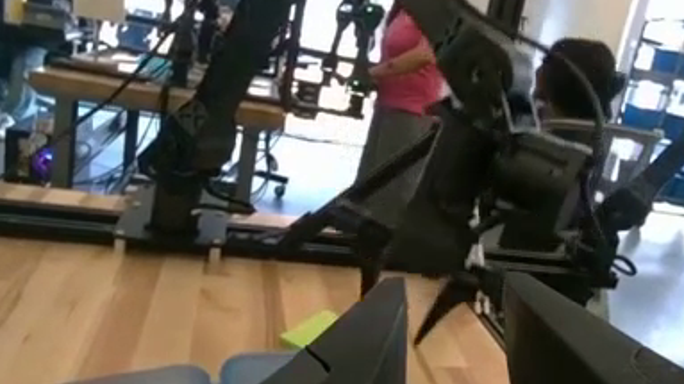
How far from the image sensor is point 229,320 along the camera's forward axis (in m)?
0.582

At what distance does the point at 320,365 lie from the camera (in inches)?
2.76

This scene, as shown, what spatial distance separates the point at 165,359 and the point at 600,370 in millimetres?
486

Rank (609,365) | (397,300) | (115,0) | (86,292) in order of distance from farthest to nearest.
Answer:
(115,0), (86,292), (397,300), (609,365)

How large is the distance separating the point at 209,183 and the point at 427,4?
13.98 inches

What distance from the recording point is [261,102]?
82.15 inches

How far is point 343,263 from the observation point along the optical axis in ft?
2.512

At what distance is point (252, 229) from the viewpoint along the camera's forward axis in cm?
78.2

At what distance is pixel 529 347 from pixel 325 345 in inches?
1.28

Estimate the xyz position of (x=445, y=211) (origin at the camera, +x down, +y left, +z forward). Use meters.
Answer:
(0.016, -0.085, 0.466)

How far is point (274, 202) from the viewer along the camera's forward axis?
3320 millimetres

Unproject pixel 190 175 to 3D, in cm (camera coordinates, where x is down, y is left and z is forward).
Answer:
(-1.8, 17.4, 69.1)

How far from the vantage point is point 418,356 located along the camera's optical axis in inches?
22.57

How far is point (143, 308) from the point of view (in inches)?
22.73

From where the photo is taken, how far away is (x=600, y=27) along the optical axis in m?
3.960

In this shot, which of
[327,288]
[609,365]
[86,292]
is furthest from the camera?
[327,288]

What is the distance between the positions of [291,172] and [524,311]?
11.542ft

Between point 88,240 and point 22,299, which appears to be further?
point 88,240

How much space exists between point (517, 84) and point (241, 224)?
1.481 ft

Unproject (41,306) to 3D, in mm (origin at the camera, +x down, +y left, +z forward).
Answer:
(104, 271, 551)

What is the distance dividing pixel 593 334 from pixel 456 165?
40.4 centimetres

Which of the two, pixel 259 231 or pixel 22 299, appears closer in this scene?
pixel 22 299
